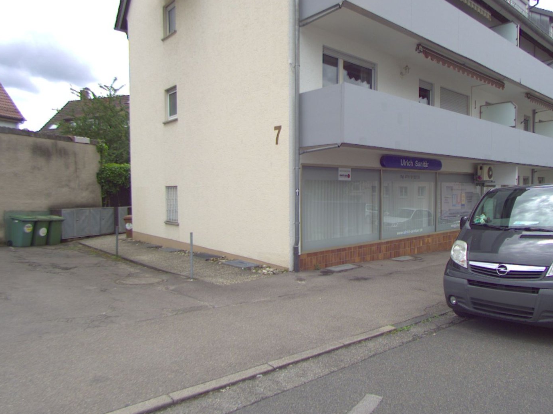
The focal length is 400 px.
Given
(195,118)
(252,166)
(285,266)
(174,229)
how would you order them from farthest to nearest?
(174,229) > (195,118) > (252,166) > (285,266)

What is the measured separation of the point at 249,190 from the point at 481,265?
20.1 ft

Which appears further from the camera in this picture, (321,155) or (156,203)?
(156,203)

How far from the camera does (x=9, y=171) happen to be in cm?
1493

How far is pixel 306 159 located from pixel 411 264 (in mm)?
3803

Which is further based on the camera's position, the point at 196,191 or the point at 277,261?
the point at 196,191

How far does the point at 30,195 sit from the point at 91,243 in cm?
282

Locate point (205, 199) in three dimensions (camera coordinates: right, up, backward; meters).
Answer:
(-2.05, 0.22, -11.76)

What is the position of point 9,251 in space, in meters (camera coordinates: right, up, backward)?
(-8.36, -1.36, -13.08)

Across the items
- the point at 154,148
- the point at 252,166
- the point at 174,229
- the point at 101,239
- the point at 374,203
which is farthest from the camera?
the point at 101,239

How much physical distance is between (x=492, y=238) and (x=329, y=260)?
4.80 metres

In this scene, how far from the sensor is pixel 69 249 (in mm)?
15119

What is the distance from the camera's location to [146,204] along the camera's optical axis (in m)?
15.4

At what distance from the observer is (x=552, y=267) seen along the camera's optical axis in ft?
14.3

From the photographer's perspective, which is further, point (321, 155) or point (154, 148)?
point (154, 148)

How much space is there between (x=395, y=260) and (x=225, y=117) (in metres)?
5.90

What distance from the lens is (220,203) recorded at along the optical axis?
11.2 meters

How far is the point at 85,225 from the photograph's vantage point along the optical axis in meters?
17.1

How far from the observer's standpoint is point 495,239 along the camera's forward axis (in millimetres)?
5051

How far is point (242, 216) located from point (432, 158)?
6.28m

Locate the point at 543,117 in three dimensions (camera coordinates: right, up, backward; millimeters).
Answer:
(13010, 4235, -18626)

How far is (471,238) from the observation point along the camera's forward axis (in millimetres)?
5320

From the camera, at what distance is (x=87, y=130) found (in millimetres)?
25219
